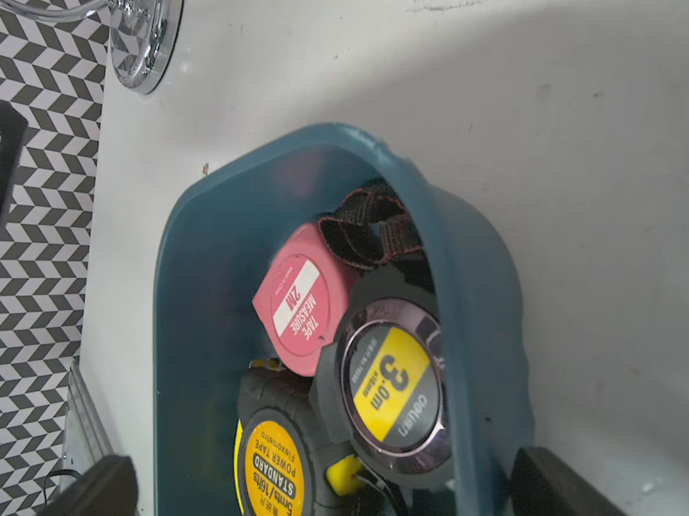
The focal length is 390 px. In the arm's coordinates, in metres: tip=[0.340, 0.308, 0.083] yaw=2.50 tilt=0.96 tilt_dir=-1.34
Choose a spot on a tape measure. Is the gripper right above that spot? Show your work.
Tape measure: at (394, 391)
Going straight down, the gripper lands at: (403, 424)
Error right in the picture ≈ -0.003 m
Error up in the picture ≈ 0.008 m
Picture right, in the arm's axes = (cos(yaw), sin(yaw)) = (cos(2.50), sin(2.50)) = (-0.801, 0.598)
Picture up, in the arm's axes = (-sin(yaw), cos(yaw)) = (-0.598, -0.801)
Move = error right × picture right + error up × picture up = -0.003 × (-0.801, 0.598) + 0.008 × (-0.598, -0.801) = (-0.002, -0.008) m
Goal = tip + move = (0.340, 0.308) + (-0.002, -0.008) = (0.338, 0.300) m
Length of the move = √((-0.002)² + (-0.008)²) = 0.008 m
Lined up (within 0.02 m)? 0.008 < 0.02, so yes
